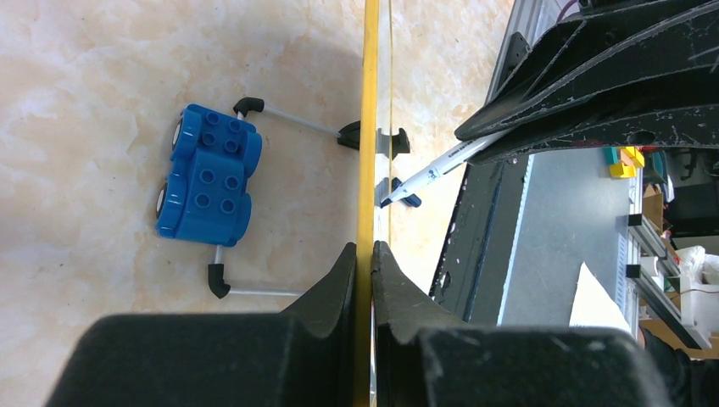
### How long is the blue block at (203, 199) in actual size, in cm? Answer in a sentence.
A ruler laid along the blue block at (203, 199) would read about 9.0 cm.

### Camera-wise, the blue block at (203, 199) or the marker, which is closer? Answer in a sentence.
Out of the blue block at (203, 199) and the marker, closest to the camera is the marker.

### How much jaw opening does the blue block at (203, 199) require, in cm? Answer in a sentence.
A grasp on the blue block at (203, 199) requires a jaw opening of about 4.9 cm.

